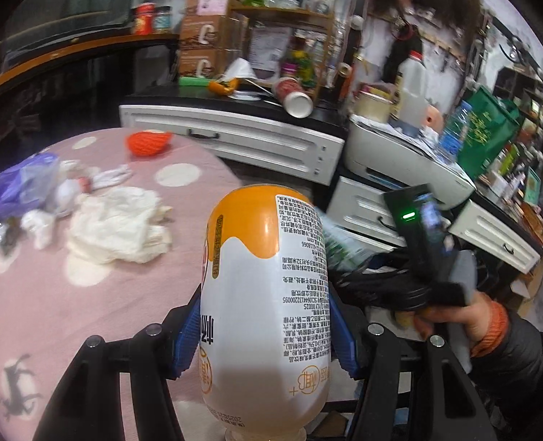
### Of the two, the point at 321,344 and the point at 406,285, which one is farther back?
the point at 406,285

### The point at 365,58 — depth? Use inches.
24 in

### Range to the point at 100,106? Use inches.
38 in

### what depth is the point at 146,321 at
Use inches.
6 in

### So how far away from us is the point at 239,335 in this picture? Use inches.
3 in

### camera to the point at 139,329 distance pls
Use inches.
6 in

